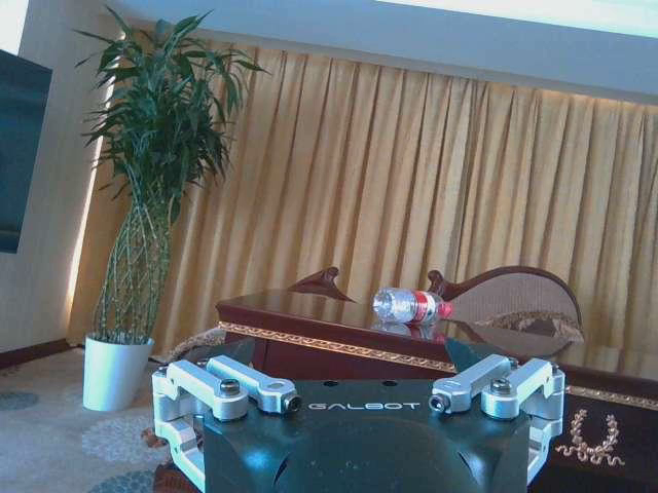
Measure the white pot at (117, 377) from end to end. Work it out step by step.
Actual size ≈ 33.9 cm
Edge pixels: (116, 410), (119, 344)
Apparent size = sqrt((119 - 116)^2 + (410 - 344)^2) = 66 px
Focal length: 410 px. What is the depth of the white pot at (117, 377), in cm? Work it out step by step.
Distance from the camera = focal length * actual size / apparent size = 410 * 33.9 / 66 = 210.6 cm
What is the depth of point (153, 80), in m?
2.01
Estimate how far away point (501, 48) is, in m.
2.25
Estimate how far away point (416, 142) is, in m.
2.77
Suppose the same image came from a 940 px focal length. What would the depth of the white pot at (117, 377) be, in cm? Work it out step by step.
Distance from the camera = focal length * actual size / apparent size = 940 * 33.9 / 66 = 482.8 cm
